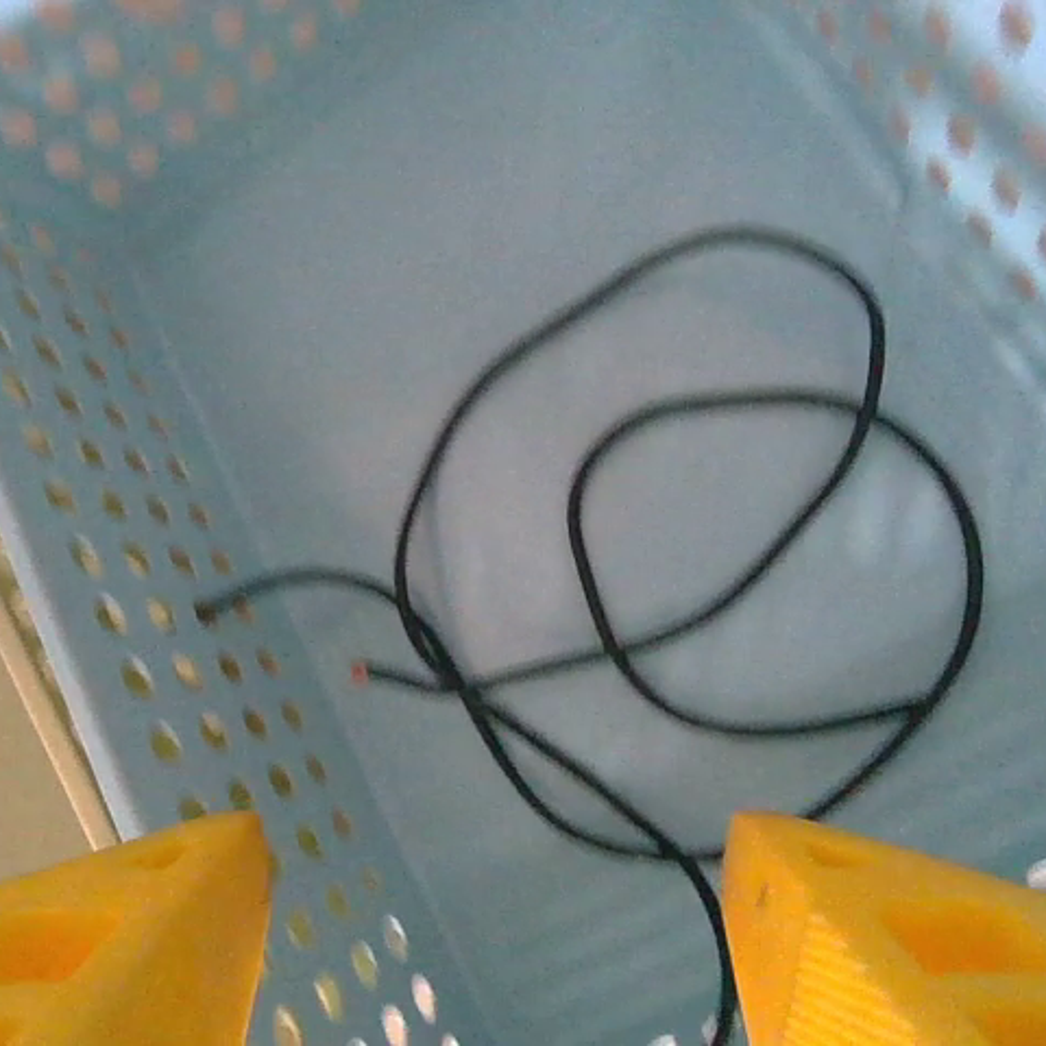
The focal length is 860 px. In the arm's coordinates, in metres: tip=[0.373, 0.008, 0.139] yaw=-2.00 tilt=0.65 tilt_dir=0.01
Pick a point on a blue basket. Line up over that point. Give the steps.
Blue basket: pixel (77, 436)
Where the gripper would land: (650, 737)
Offset right in the image ≈ -0.123 m
Offset up in the image ≈ 0.071 m
Image right, in the arm's axes = (cos(yaw), sin(yaw)) = (cos(-2.00), sin(-2.00)) = (-0.416, -0.909)
Image up, in the arm's axes = (-sin(yaw), cos(yaw)) = (0.909, -0.416)
Move = offset right · image right + offset up · image up = -0.123 · (-0.416, -0.909) + 0.071 · (0.909, -0.416) = (0.116, 0.082) m
Target = tip + move = (0.373, 0.008) + (0.116, 0.082) = (0.489, 0.090) m
Distance to move = √(0.116² + 0.082²) = 0.142 m
Already lined up (within 0.02 m)? 0.142 ≥ 0.02, so no
